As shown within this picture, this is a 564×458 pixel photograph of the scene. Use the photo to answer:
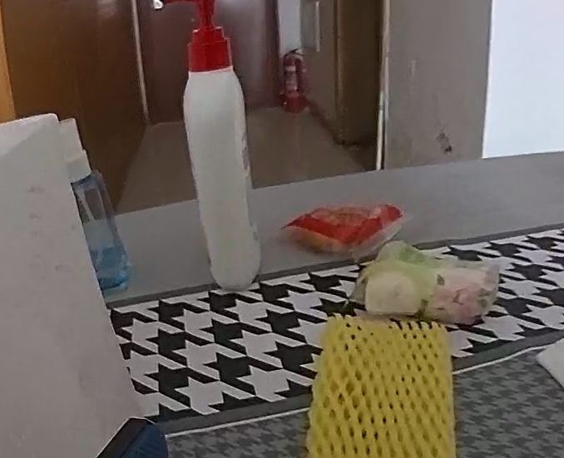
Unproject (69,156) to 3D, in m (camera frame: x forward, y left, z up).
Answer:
(0.332, 0.148, 0.051)

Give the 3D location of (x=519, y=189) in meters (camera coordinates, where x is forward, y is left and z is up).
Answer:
(0.466, -0.231, 0.042)

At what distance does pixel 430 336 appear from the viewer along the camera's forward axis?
0.274 metres

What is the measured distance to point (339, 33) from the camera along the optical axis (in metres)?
2.622

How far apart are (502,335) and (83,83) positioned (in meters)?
2.078

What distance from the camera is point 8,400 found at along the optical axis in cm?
13.3

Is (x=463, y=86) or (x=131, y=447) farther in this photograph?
(x=463, y=86)

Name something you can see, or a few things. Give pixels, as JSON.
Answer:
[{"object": "yellow foam net", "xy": [382, 417]}]

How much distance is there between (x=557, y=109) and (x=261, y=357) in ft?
4.601

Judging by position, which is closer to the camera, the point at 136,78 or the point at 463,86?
the point at 463,86

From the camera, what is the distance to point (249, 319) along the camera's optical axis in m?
0.327

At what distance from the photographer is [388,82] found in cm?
204.7

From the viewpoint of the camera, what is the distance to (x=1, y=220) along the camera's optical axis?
0.469 feet

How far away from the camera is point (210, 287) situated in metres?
0.365

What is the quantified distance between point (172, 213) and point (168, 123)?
11.343 feet

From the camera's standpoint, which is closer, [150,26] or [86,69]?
[86,69]

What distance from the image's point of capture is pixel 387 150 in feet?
7.200

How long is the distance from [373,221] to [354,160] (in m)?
2.382
